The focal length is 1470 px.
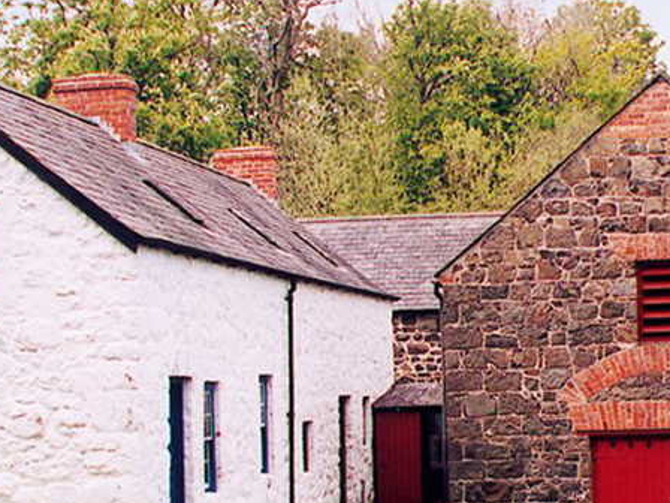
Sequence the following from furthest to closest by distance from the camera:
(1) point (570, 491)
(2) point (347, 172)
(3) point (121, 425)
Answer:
(2) point (347, 172) → (1) point (570, 491) → (3) point (121, 425)

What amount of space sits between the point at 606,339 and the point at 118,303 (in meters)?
7.06

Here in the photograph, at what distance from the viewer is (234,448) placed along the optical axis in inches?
805

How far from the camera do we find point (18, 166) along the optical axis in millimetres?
17923

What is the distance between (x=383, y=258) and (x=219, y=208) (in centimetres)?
837

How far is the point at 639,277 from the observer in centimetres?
2046

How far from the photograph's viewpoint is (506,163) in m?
48.1

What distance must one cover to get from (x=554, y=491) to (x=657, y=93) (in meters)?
5.77

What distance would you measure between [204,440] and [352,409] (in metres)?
7.63

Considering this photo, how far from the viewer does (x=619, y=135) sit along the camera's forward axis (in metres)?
20.6

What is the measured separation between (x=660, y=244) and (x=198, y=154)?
2696 cm

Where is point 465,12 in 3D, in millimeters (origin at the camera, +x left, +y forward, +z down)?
(-4409, 49177, -8035)

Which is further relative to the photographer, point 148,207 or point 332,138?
point 332,138

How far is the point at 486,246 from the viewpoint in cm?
2101

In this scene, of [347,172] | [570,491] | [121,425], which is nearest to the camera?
[121,425]

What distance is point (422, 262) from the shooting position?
31.9 meters

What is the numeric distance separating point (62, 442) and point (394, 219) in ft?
56.0

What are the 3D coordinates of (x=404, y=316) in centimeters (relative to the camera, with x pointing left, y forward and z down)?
(-145, 3043, 135)

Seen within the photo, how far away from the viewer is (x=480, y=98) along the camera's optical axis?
49165 millimetres

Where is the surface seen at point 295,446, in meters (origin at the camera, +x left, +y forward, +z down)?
(0.61, 23.01, 3.04)

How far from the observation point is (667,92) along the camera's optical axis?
20475 mm

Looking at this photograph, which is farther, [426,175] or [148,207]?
[426,175]
